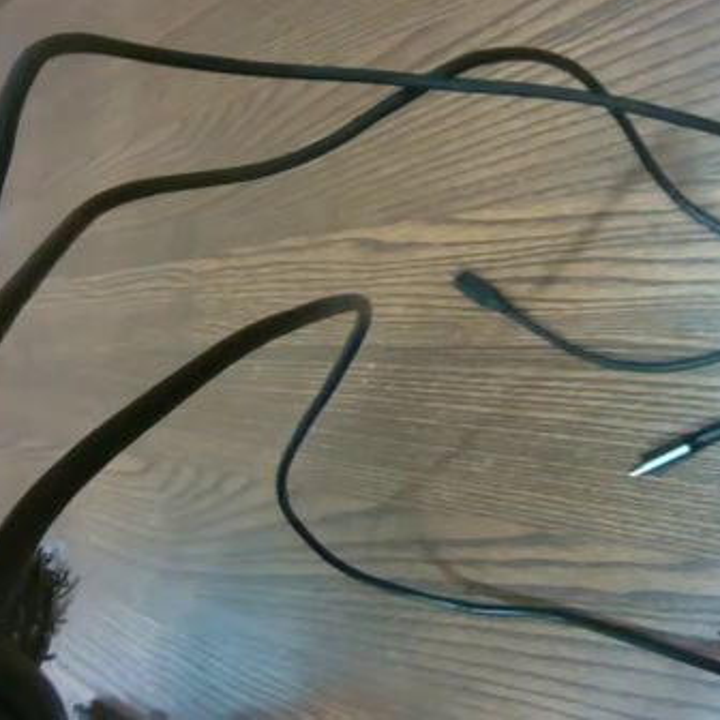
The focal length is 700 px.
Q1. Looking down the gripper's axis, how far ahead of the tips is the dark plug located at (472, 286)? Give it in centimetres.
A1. approximately 28.1 centimeters

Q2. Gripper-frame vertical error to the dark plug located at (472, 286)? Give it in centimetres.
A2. down 6.3 centimeters

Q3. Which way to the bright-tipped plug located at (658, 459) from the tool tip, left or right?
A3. right

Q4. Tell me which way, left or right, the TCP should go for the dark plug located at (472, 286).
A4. right

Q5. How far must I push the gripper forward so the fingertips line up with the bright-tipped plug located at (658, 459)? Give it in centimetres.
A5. approximately 18.2 centimeters

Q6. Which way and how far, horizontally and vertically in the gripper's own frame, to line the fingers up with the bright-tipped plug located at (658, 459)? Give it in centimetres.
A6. right 10.2 centimeters and down 10.6 centimeters

